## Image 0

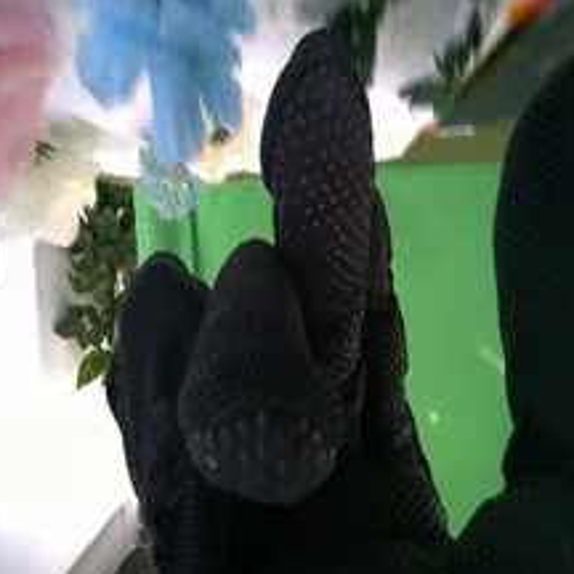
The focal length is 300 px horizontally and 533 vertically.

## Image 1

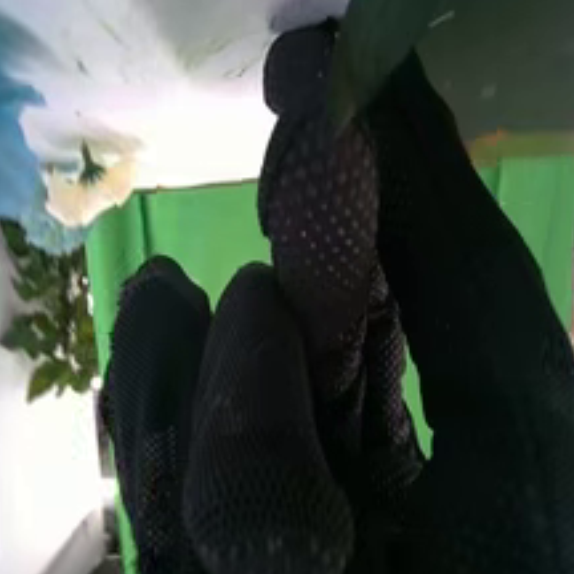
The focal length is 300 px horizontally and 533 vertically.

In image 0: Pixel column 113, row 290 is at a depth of 2.76 m.
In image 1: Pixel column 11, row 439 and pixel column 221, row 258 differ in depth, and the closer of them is pixel column 221, row 258.
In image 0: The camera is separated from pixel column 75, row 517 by 2.58 m.
